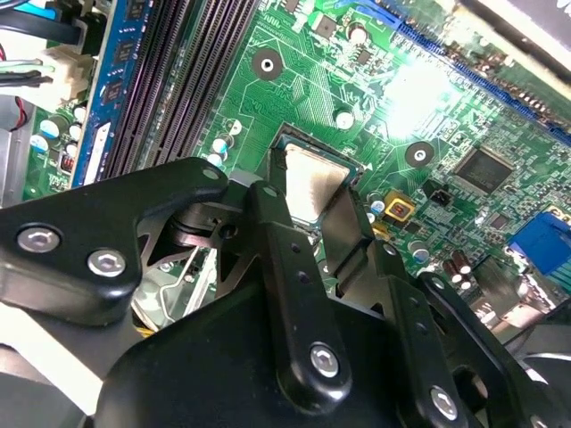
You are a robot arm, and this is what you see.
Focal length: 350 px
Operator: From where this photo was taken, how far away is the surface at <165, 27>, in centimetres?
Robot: 12.6 centimetres
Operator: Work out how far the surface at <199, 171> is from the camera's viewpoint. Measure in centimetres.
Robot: 10.7 centimetres
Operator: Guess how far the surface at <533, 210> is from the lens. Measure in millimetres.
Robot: 163 millimetres
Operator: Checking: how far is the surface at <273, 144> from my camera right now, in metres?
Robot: 0.152 metres
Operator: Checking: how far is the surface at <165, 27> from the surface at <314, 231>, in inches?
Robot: 4.2 inches
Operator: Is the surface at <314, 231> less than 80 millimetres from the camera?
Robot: No
